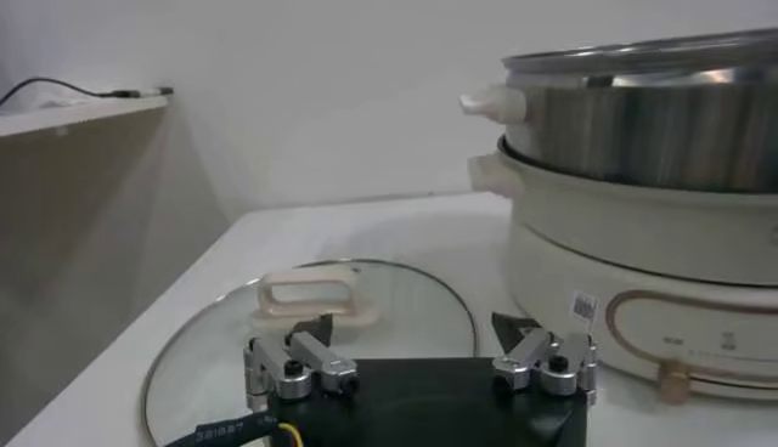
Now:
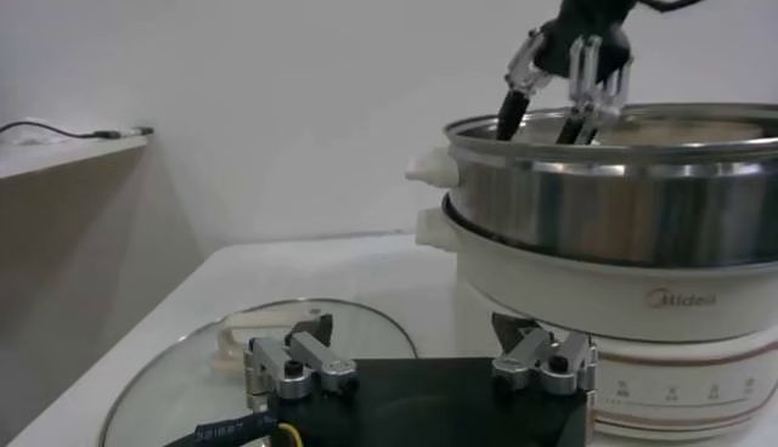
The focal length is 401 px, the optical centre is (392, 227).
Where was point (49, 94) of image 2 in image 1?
[63, 53]
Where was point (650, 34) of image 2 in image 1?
out of view
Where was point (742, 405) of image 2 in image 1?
out of view
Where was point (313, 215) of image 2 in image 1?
[341, 176]
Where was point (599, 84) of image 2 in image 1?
out of view
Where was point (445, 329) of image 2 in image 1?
[495, 286]
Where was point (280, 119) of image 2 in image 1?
[304, 73]
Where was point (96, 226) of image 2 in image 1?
[120, 193]
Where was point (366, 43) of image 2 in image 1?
out of view
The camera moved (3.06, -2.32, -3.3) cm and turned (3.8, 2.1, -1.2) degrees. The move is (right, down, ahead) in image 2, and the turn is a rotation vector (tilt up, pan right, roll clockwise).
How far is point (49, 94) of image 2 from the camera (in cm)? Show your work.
In image 1: (63, 53)
Lens distortion: small
With the camera's turn undone = (63, 53) rotated by (-3.8, -2.1, 1.2) degrees = (51, 72)
Shift in y = 72 - 94 = -22 px
Pixels from centre = 72 - 227 = -155 px
Depth = (focal length * move down - pixels from centre * move ahead) / shift = (401 * (-2.32) - (-155) * (-3.3)) / (-22) = (-930.32 - 511.5) / (-22) = -1441.82 / (-22) = 65.5 cm
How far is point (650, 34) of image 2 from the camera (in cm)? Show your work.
In image 1: out of view, so can't triangulate
Depth: about 61.5 cm
